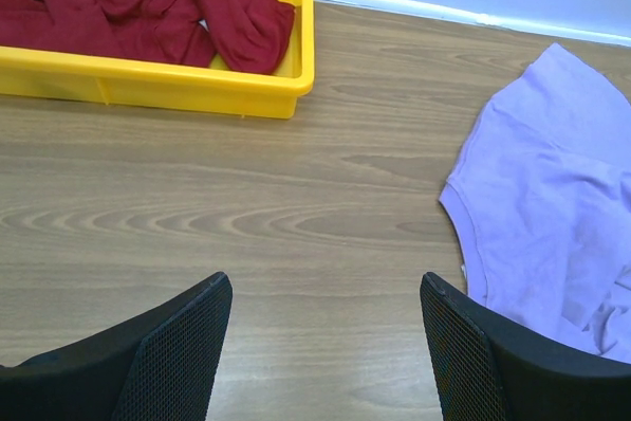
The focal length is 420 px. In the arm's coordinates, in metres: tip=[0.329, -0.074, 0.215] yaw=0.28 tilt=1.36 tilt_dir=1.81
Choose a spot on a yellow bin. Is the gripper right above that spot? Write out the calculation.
Yellow bin: at (48, 74)
Where the gripper would land: (284, 370)
Gap right in the image: about -0.217 m
Gap up in the image: about 0.227 m
Image right, in the arm's axes = (cos(yaw), sin(yaw)) = (cos(0.28), sin(0.28)) = (0.961, 0.276)
Image up, in the arm's axes = (-sin(yaw), cos(yaw)) = (-0.276, 0.961)
Move = gap right * image right + gap up * image up = -0.217 * (0.961, 0.276) + 0.227 * (-0.276, 0.961) = (-0.271, 0.158) m
Target = tip + move = (0.329, -0.074) + (-0.271, 0.158) = (0.058, 0.084) m
Length of the move = sqrt((-0.271)^2 + 0.158^2) = 0.314 m
Lined up (within 0.02 m)? 0.314 >= 0.02, so no
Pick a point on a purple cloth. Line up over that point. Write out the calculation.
Purple cloth: at (557, 206)
Where the gripper would land: (284, 370)
Gap right in the image: about 0.281 m
Gap up in the image: about 0.174 m
Image right, in the arm's axes = (cos(yaw), sin(yaw)) = (cos(0.28), sin(0.28)) = (0.961, 0.276)
Image up, in the arm's axes = (-sin(yaw), cos(yaw)) = (-0.276, 0.961)
Move = gap right * image right + gap up * image up = 0.281 * (0.961, 0.276) + 0.174 * (-0.276, 0.961) = (0.222, 0.245) m
Target = tip + move = (0.329, -0.074) + (0.222, 0.245) = (0.551, 0.171) m
Length of the move = sqrt(0.222^2 + 0.245^2) = 0.331 m
Lined up before the move (within 0.02 m)? 0.331 >= 0.02, so no
